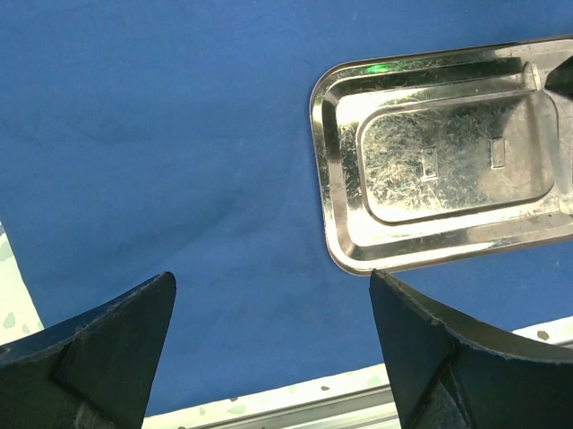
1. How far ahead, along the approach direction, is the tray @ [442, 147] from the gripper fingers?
Something like 14.6 cm.
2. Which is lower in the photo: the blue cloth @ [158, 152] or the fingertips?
In the photo, the fingertips appear lower than the blue cloth @ [158, 152].
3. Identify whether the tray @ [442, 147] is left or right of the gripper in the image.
Hmm, right.
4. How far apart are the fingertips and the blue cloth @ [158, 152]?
I estimate 15.9 cm.
